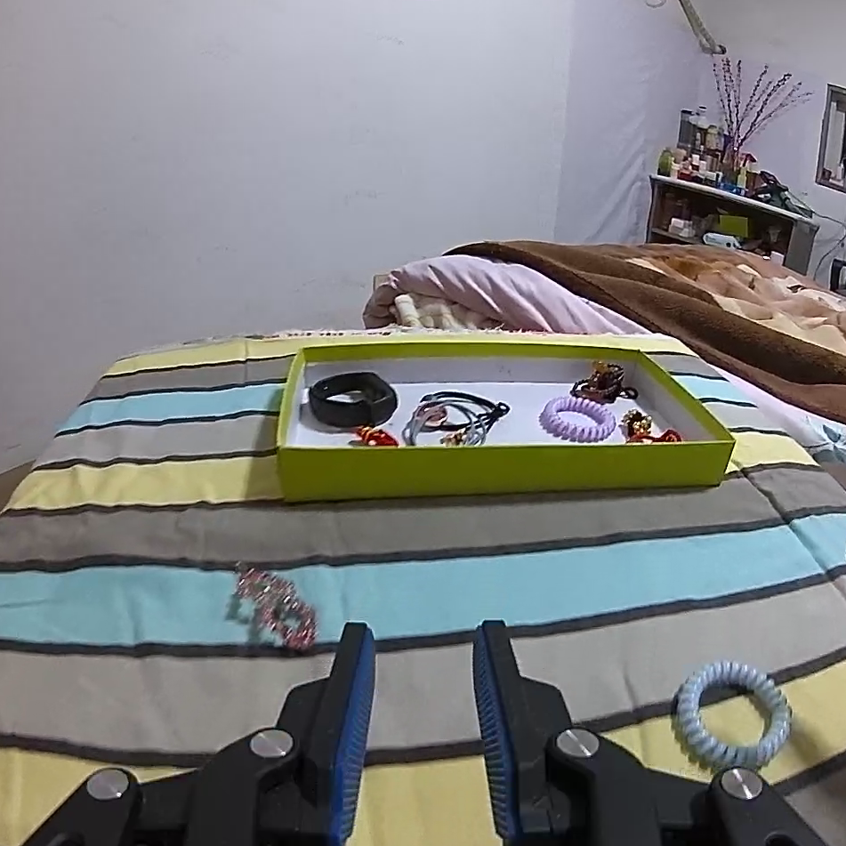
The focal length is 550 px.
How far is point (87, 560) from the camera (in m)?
0.243
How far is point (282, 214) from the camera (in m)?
1.205
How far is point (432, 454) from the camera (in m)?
0.282
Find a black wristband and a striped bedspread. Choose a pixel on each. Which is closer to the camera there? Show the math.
Black wristband: pixel (376, 401), depth ≈ 35.0 cm
Striped bedspread: pixel (90, 638), depth ≈ 20.7 cm
Compare the depths: 20.7 < 35.0
Answer: striped bedspread
